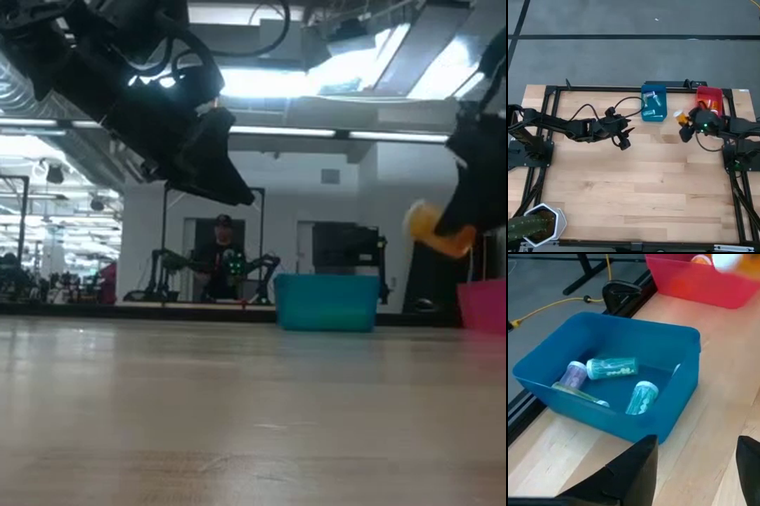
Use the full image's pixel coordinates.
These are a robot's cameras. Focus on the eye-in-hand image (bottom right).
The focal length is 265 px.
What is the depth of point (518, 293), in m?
2.937
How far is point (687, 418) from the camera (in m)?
0.294
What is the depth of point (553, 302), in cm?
261.8
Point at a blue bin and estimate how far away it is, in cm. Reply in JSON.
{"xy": [615, 384], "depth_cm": 34.7}
